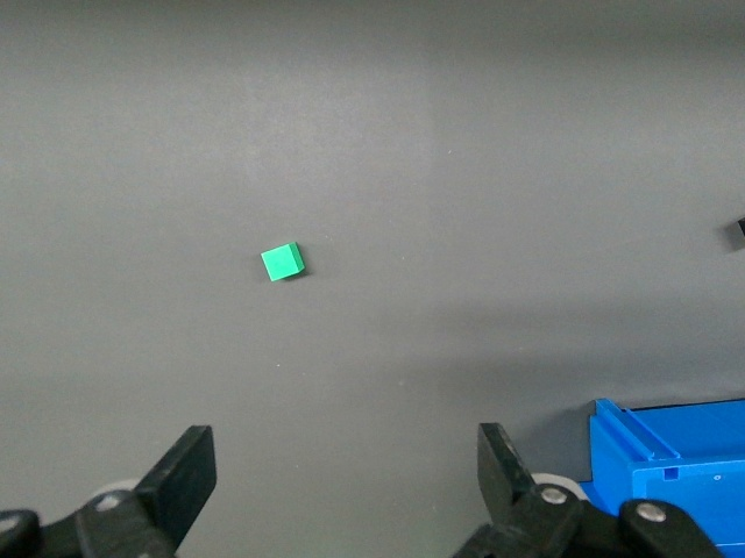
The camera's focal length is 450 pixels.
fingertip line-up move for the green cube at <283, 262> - Left: 3.9 in, up: 2.2 in.
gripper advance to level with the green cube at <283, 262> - 14.5 in.
